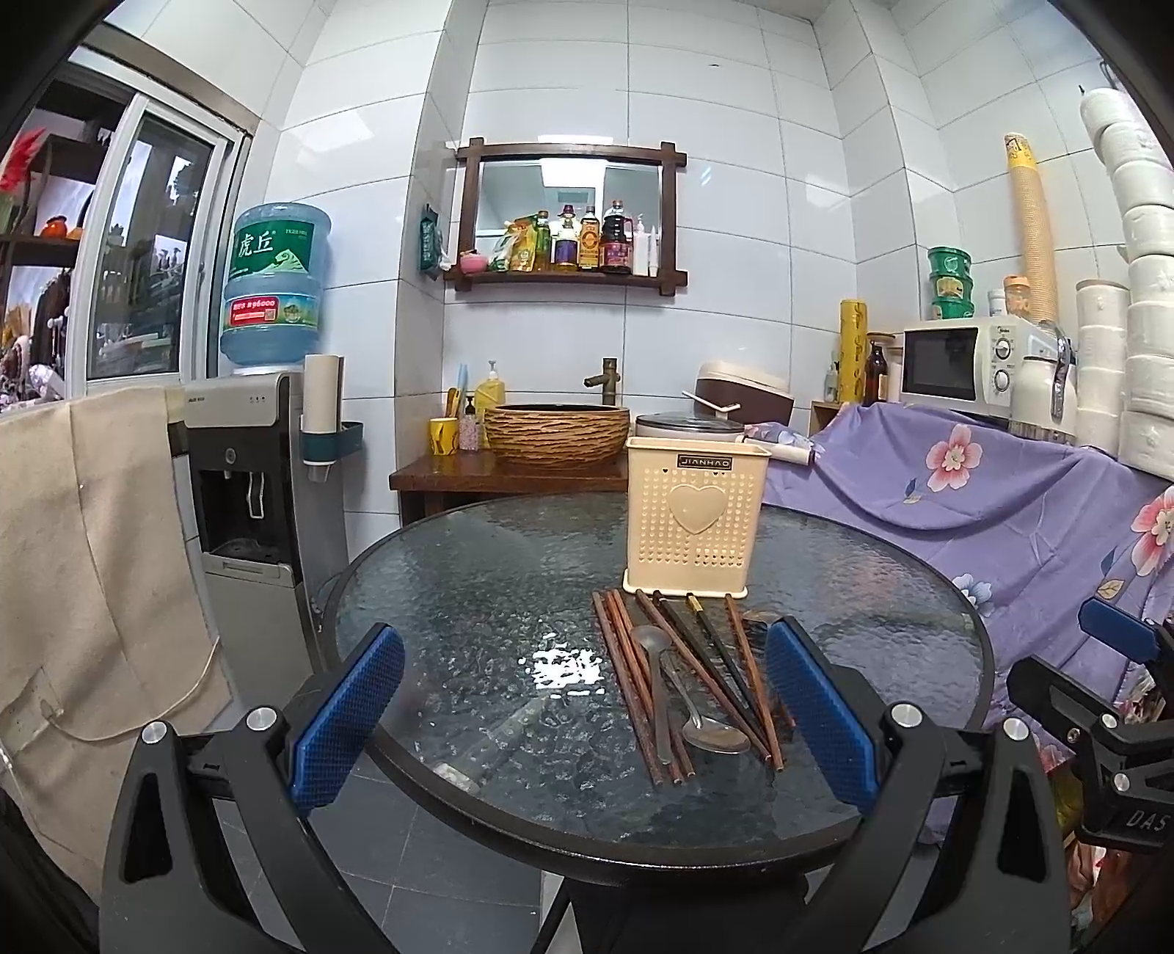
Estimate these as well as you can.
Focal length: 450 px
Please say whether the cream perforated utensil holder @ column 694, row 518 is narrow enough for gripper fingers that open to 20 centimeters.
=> yes
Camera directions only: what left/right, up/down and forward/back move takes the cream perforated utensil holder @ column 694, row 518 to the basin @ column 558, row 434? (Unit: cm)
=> 17.1 centimeters to the left, then 16.2 centimeters up, then 59.7 centimeters forward
